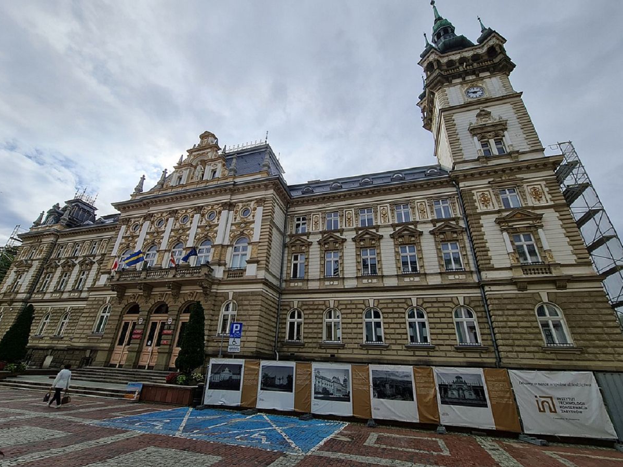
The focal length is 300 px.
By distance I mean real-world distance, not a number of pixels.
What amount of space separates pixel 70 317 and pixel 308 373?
3080 cm

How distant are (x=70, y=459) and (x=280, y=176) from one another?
23.3m

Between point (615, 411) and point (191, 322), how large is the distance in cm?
1990

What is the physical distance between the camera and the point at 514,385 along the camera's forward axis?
12.3 meters

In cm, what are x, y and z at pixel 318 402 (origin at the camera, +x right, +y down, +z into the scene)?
(29, 776, 1375)

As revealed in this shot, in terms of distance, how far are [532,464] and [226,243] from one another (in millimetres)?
21845

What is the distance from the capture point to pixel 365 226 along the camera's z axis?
999 inches

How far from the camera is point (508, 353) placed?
18.1 metres

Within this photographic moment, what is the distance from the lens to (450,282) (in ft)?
69.9

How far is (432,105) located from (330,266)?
2174 centimetres

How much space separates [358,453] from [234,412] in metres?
7.66

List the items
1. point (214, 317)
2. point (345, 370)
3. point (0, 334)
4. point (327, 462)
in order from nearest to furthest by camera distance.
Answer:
point (327, 462)
point (345, 370)
point (214, 317)
point (0, 334)

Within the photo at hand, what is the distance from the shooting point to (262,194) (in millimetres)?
26154

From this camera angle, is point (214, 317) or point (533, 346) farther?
point (214, 317)

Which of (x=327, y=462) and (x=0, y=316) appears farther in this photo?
(x=0, y=316)

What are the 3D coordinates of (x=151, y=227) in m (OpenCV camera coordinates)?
(-15.49, -0.56, 28.38)

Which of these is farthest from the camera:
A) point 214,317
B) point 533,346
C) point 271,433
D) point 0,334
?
point 0,334

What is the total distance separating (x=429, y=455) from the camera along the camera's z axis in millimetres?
9237

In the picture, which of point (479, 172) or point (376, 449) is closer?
point (376, 449)

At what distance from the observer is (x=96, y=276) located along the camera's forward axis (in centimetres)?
3103

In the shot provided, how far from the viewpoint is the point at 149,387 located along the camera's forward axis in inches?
628

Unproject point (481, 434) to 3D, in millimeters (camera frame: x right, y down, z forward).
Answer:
(6709, 8008, 12160)

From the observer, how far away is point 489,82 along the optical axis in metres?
28.4
